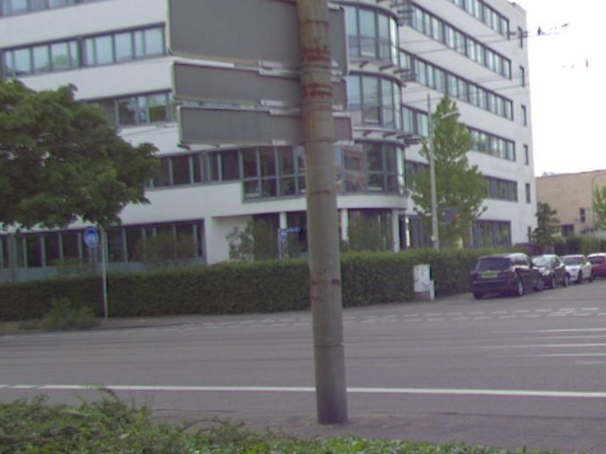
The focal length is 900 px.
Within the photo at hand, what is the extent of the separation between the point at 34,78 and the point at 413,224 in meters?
20.7

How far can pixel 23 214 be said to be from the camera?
32.3m

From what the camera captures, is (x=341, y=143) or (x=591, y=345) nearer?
(x=341, y=143)

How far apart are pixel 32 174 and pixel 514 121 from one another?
144 feet

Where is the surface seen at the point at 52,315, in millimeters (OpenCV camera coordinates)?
(-9527, 3429, 38670)

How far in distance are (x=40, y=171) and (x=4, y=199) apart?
140 centimetres

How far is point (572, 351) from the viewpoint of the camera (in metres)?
15.1

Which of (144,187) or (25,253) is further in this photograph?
(25,253)

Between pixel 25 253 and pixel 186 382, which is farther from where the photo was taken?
pixel 25 253

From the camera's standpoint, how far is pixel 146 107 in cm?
4679

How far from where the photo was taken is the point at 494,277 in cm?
3267

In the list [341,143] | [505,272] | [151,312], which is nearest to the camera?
[341,143]

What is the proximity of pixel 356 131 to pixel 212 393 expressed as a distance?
524 centimetres

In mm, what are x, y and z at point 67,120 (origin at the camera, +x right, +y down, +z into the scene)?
(-7753, -3516, 33740)

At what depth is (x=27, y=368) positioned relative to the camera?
20.3m

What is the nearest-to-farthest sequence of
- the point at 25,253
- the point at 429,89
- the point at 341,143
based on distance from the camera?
1. the point at 341,143
2. the point at 25,253
3. the point at 429,89

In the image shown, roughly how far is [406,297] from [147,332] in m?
9.35

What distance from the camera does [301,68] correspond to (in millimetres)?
9589

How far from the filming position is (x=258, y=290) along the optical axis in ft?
110

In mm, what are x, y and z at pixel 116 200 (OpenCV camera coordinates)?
(-6080, -824, 32990)

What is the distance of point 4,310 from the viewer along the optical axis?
131ft

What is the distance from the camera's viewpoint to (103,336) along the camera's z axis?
29894mm

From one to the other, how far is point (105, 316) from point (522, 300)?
16104mm
